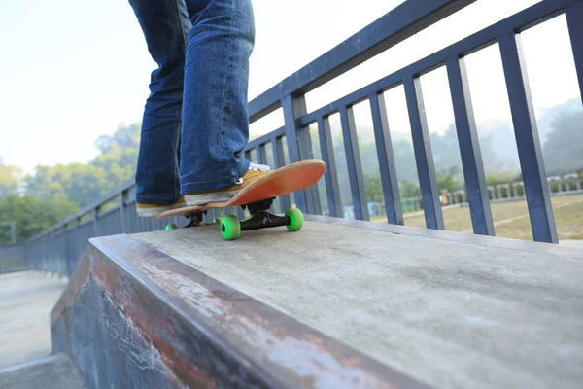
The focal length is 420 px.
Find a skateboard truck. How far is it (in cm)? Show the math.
Pixel: (259, 220)
Endpoints: (221, 226), (302, 214)
Size in pixels = sqrt((302 - 221)^2 + (226 - 214)^2) = 82 px
Physical size ≈ 22.0 cm
Distance from the camera = focal length * physical size / size in pixels = 420 * 22.0 / 82 = 112.7 cm
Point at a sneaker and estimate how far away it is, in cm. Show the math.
Pixel: (227, 190)
Endpoints: (188, 205), (270, 168)
Size in pixels = sqrt((270 - 188)^2 + (205 - 168)^2) = 90 px
Physical size ≈ 21.8 cm
Distance from the camera = focal length * physical size / size in pixels = 420 * 21.8 / 90 = 101.7 cm
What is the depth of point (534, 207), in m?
0.92
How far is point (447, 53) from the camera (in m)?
1.06
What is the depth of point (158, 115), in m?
1.31
